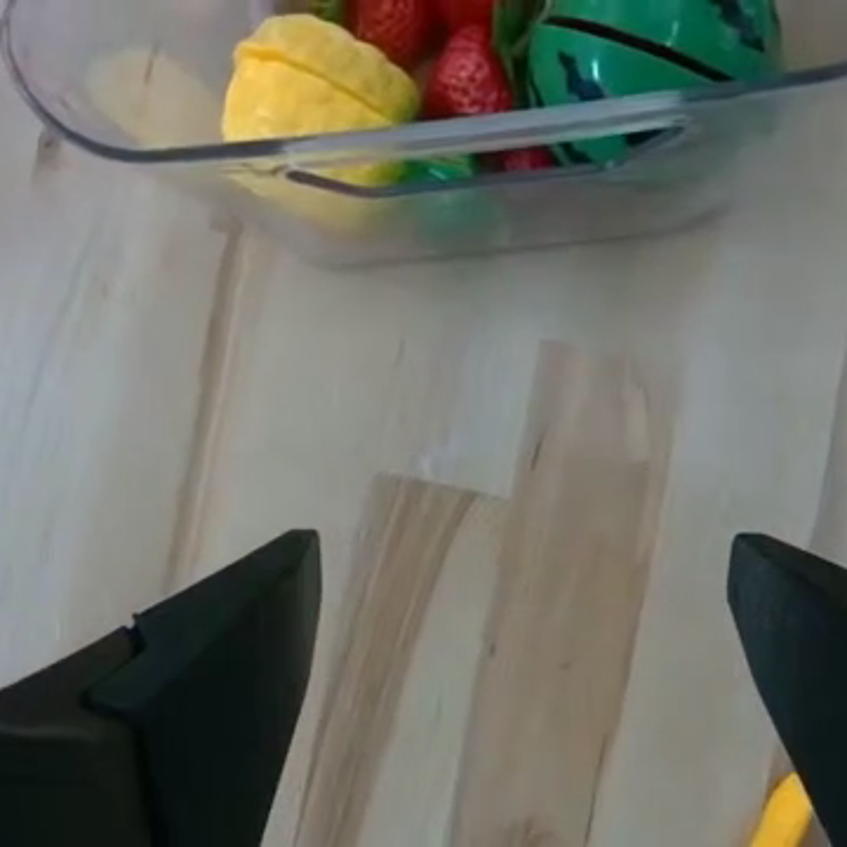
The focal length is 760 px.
Q: Give me the side offset to the red strawberry @ (469, 83), measured from the fingertips. I need it in metres.
A: 0.008 left
Q: how far left right up down to get on the tupperware
I need it in metres.
A: 0.128 left; 0.087 up
Q: For pointing straight at the red strawberry @ (469, 83), is the needed shift up or down in the camera frame?
A: up
Q: From the fingertips, how far forward (along the gripper axis) is the tupperware (metres)? Just the number.
A: 0.181
Q: How deep is the red strawberry @ (469, 83) relative to the fingertips, in the gripper's pointing direction (metres)? Just the number.
A: 0.125
